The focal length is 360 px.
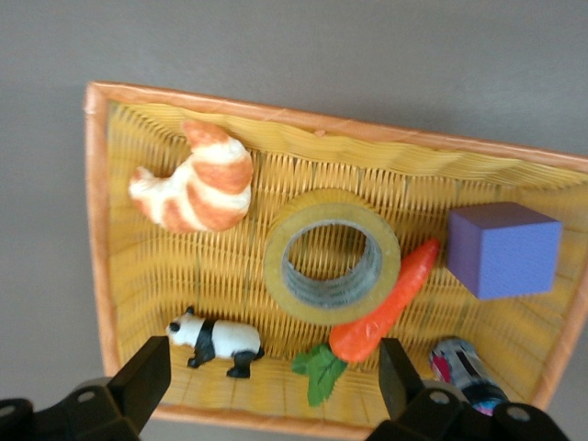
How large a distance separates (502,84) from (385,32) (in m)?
0.11

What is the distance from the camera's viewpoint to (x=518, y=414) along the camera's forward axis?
94 millimetres

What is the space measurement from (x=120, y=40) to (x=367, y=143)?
0.704 feet

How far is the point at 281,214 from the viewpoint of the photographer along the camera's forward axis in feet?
0.99

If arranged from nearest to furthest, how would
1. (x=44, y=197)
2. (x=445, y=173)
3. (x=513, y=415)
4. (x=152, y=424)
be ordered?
(x=513, y=415) < (x=445, y=173) < (x=44, y=197) < (x=152, y=424)

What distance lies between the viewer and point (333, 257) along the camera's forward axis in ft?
1.13

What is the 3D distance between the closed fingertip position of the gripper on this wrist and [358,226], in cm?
14.3

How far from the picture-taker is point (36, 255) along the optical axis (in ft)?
1.12

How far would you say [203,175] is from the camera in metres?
0.26

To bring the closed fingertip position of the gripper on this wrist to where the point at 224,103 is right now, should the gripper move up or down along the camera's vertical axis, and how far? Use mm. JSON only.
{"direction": "up", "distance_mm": 145}

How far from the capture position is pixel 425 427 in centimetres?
9.0

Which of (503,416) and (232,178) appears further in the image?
(232,178)

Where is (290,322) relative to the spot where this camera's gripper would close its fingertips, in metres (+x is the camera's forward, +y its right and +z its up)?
(0.201, 0.004, -0.039)

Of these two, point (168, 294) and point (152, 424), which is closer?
point (168, 294)

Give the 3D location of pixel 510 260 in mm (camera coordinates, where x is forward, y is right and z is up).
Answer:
(274, 165, -28)

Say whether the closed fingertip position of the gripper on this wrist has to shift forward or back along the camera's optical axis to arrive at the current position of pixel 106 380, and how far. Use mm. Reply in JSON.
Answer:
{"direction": "back", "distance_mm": 42}

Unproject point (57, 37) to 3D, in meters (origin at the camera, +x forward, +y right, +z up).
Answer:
(0.283, -0.192, 0.150)

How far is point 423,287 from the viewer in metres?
0.35

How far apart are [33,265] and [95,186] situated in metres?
0.16

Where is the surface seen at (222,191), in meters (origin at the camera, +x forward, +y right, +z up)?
(0.269, -0.056, 0.025)

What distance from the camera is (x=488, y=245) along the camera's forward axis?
0.27 metres

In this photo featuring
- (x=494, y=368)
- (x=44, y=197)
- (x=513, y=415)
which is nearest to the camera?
(x=513, y=415)

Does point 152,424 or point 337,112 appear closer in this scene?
point 337,112

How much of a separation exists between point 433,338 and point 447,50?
0.896 feet

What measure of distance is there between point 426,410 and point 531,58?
314 millimetres

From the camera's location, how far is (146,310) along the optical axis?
33.6cm

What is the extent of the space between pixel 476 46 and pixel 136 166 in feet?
0.96
